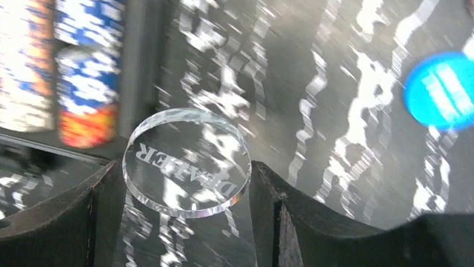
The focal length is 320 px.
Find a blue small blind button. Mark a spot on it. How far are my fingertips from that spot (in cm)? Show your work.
Where the fingertips would meet: pixel (187, 168), depth: about 14.9 cm
Blue small blind button: pixel (449, 85), depth: about 20.9 cm
Ahead = object depth - fingertip depth = 20.9 - 14.9 = 6.0 cm
Right of the fingertips: about 16.9 cm
Down from the fingertips: about -4.7 cm
Total distance = sqrt(ahead^2 + right^2 + down^2) = sqrt(6.0^2 + 16.9^2 + (-4.7)^2) = 18.5 cm
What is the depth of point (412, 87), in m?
0.217
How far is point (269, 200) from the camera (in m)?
0.096
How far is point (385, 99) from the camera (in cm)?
22.7
